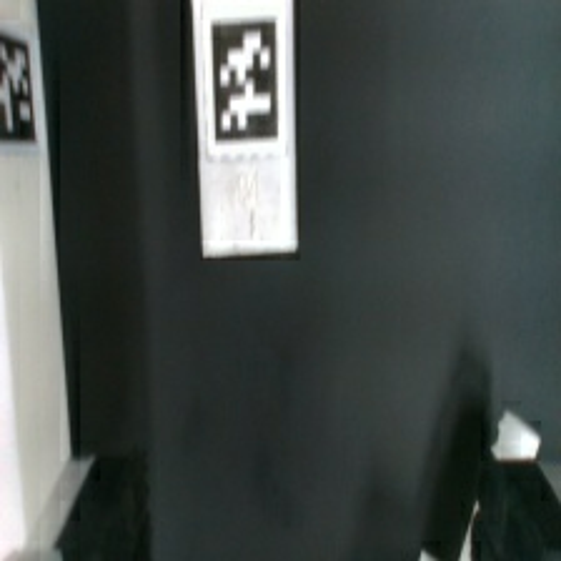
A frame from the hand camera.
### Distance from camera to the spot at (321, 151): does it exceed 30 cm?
No

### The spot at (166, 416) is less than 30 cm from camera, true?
Yes

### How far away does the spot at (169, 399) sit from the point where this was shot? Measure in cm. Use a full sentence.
The range from the camera to the spot at (169, 399) is 16.1 cm.

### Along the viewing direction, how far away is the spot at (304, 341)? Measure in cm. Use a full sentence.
From the lens, the spot at (304, 341) is about 15.9 cm away.

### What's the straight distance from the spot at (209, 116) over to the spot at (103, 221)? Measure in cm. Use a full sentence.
The real-world distance between the spot at (209, 116) and the spot at (103, 221) is approximately 5.9 cm.

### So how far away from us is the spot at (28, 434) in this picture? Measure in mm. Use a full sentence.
The spot at (28, 434) appears at a camera distance of 137 mm.

